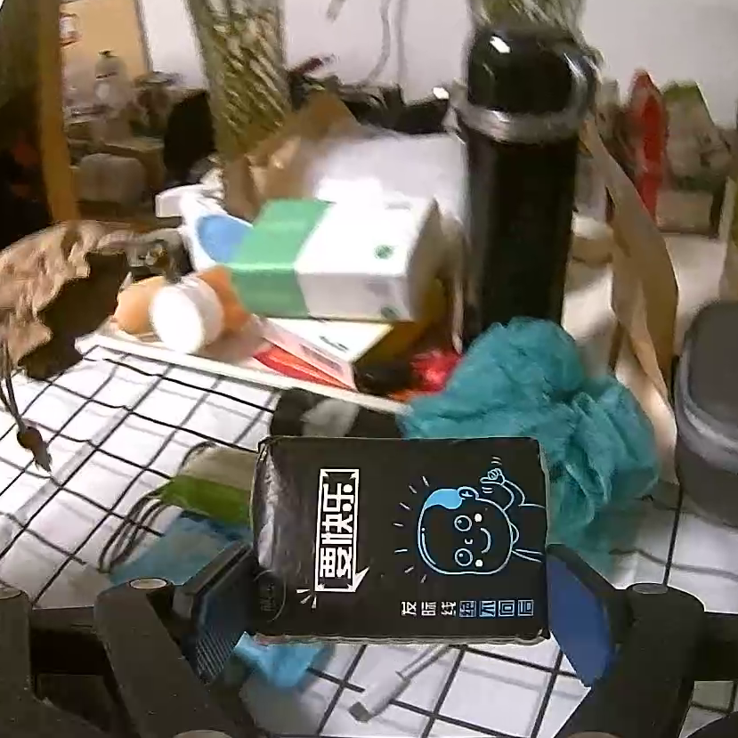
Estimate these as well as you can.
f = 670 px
> Guess the length of the black tissue pack.
(a) 6.0 cm (b) 12.4 cm
a
> To pick up the black tissue pack, how wide is it across?
(a) 2.0 cm (b) 4.2 cm (c) 8.9 cm (d) 0.9 cm
b
> Calculate the distance from the checked desk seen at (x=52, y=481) to the black tissue pack seen at (x=400, y=539).
(a) 154.3 cm (b) 36.6 cm (c) 95.6 cm (d) 59.2 cm
b
